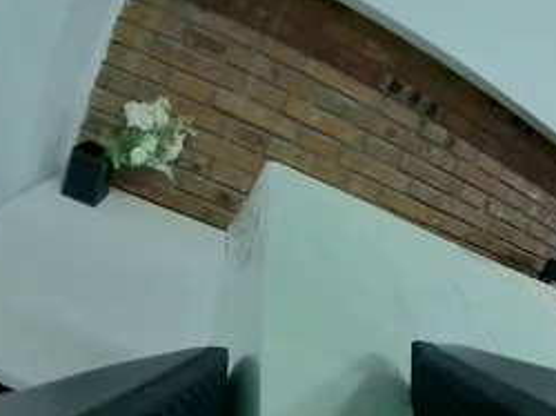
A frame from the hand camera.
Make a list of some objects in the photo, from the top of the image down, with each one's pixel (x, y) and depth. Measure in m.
- white flower plant: [152, 136], 0.693 m
- black flower pot: [87, 172], 0.669 m

